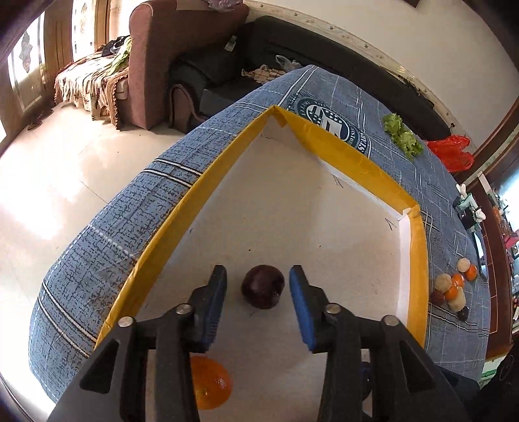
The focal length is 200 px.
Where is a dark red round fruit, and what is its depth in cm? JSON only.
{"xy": [263, 286], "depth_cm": 12.1}
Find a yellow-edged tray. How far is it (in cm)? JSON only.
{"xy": [344, 156], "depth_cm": 21.1}
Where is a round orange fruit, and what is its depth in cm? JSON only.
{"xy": [210, 383], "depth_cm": 7.7}
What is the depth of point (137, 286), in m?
0.087
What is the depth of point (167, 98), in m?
1.040
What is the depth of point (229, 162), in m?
0.158
